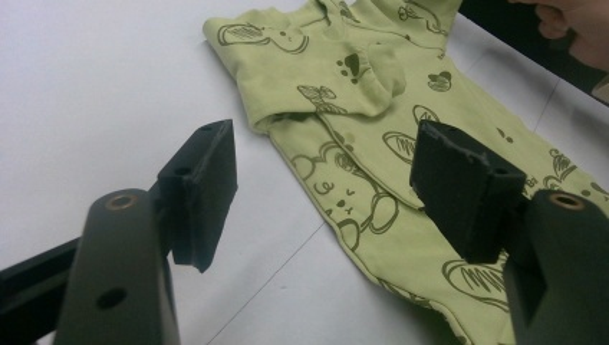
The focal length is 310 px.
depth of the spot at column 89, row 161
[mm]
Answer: 177 millimetres.
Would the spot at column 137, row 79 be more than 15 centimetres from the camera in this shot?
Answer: Yes.
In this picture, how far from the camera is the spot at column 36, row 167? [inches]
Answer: 6.6 inches.
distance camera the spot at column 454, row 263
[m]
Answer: 0.190 metres.
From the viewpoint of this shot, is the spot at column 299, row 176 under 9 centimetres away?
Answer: No.
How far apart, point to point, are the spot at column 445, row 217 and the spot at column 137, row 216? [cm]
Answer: 8.5 centimetres.
